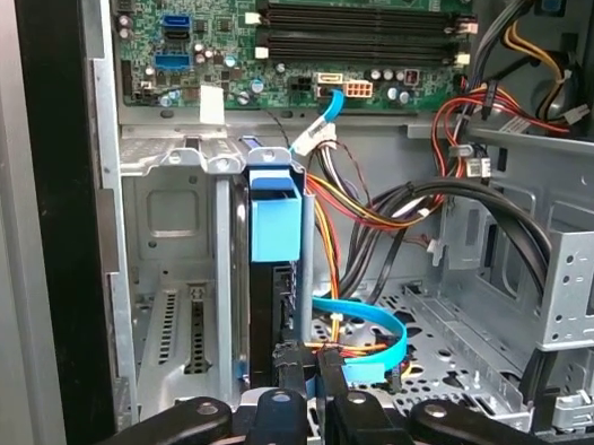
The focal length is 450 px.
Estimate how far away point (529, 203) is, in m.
0.268
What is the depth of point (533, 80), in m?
0.350
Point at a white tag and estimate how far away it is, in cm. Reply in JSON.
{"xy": [211, 95], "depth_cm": 25.4}
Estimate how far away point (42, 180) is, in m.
0.149
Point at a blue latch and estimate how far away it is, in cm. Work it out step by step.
Pixel: (277, 197)
Endpoints: (275, 168), (275, 261)
Size in the image = 261 - 168 = 93 px
Physical size: about 3.9 cm
Depth = focal length * physical size / size in the image = 450 * 3.9 / 93 = 18.9 cm
